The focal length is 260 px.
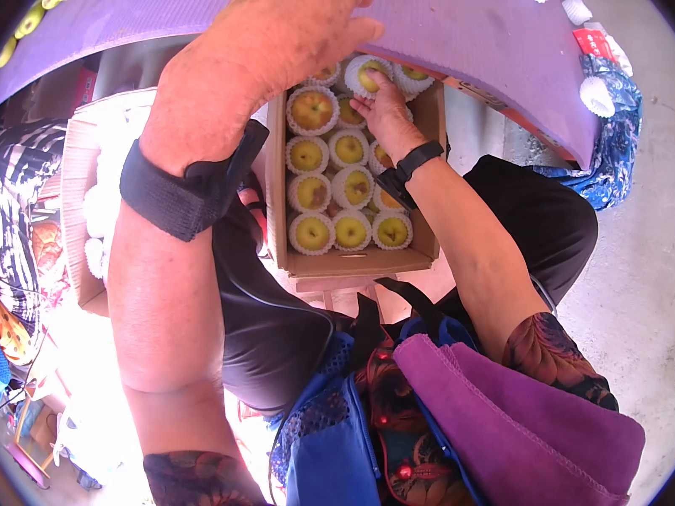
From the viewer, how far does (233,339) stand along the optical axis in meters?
0.205

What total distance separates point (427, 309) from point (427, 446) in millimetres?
247

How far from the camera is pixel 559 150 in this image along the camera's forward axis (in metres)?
0.282

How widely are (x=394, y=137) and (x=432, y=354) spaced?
26.6 cm

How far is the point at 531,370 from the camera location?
0.148 metres

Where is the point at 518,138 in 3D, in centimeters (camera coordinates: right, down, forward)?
(58.0, -36.6, 62.1)

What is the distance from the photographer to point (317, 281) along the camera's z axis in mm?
661

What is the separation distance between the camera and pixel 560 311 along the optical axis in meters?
0.454

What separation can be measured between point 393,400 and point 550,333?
0.494 feet

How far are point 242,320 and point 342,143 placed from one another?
377mm

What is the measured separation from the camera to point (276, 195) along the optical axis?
0.375 meters

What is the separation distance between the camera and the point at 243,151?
0.493 feet

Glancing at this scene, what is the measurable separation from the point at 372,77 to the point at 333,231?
11.25 inches

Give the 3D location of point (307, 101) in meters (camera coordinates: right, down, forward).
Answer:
(-0.048, -0.240, 0.357)

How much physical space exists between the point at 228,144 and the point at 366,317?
277 mm

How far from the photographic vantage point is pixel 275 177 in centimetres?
36.9

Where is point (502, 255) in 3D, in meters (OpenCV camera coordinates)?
(0.176, 0.003, 0.237)

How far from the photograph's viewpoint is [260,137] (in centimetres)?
15.4
